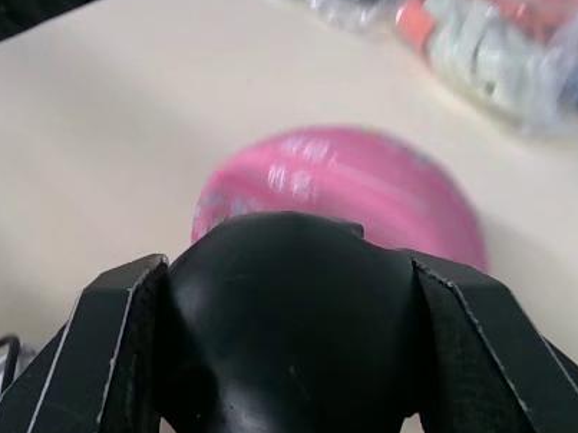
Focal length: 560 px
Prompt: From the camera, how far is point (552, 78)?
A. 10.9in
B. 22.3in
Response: B.

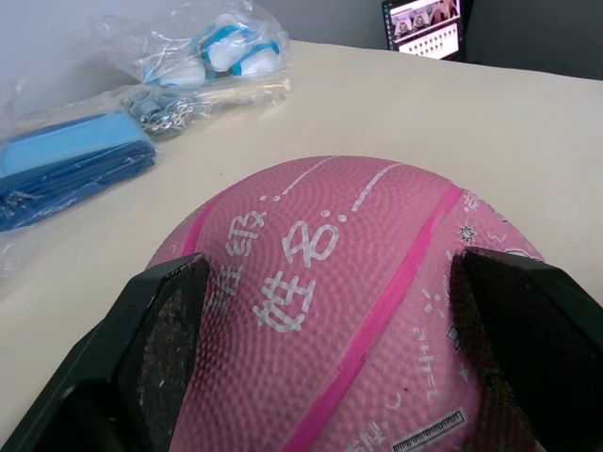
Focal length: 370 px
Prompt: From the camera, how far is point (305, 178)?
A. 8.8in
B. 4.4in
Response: B.

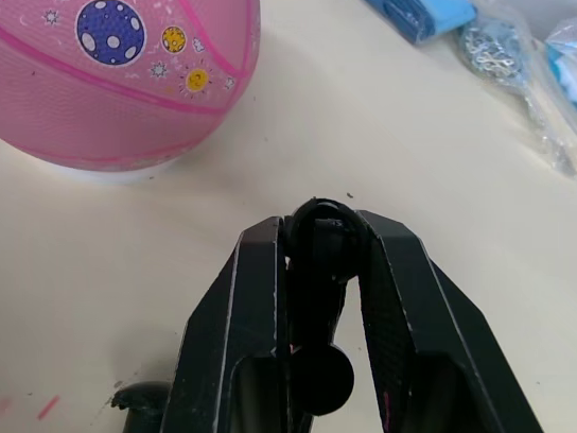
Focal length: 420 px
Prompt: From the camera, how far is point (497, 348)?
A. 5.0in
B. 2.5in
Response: B.

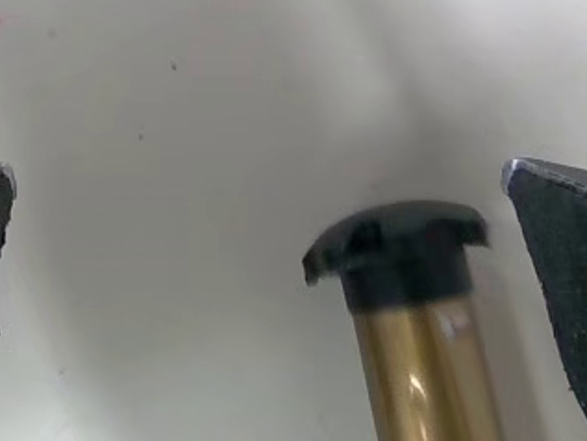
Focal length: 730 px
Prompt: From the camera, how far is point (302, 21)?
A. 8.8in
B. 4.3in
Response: A.

